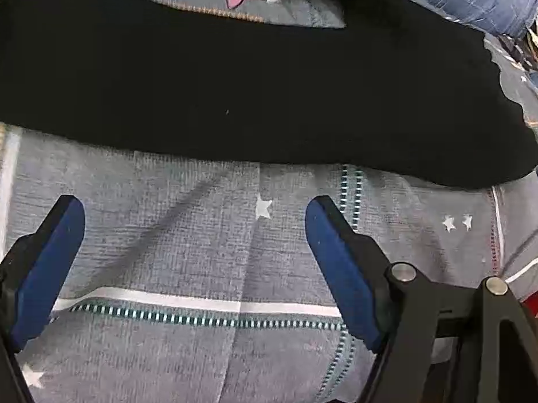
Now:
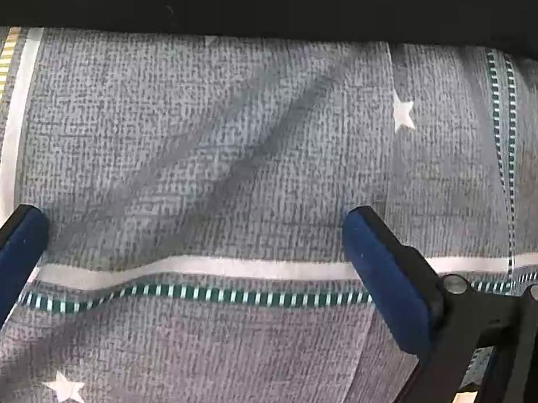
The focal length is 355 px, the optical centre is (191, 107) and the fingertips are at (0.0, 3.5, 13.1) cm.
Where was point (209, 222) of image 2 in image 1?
[127, 268]
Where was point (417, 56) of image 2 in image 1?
[280, 170]
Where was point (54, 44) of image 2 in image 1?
[30, 139]
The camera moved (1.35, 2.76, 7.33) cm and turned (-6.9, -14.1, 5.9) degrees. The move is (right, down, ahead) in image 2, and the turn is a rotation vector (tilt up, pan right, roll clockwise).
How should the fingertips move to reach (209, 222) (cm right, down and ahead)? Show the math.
In image 1: (127, 268)
Lens distortion: too large to triangulate
Depth by eye ≈ 11.3 cm
Right of the camera = (x - centre x) × depth / focal length = (209 - 191) × 11.3 / 355 = 0.6 cm
Down from the camera = (y - centre y) × depth / focal length = (222 - 107) × 11.3 / 355 = 3.7 cm
Offset = (right, down, depth) - fingertips = (0.6, 3.7, 11.3) - (0.0, 3.5, 13.1) = (0.6, 0.2, -1.8) cm
Would closing now pinch that exact spot? yes
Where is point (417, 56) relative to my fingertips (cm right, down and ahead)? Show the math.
In image 1: (280, 170)
Lens distortion: too large to triangulate
Depth by eye ≈ 13.7 cm
Right of the camera ≈ 10.3 cm
Down from the camera ≈ -2.3 cm
Offset = (right, down, depth) - fingertips = (10.3, -2.3, 13.7) - (0.0, 3.5, 13.1) = (10.3, -5.8, 0.6) cm
Would closing now pinch that exact spot? no
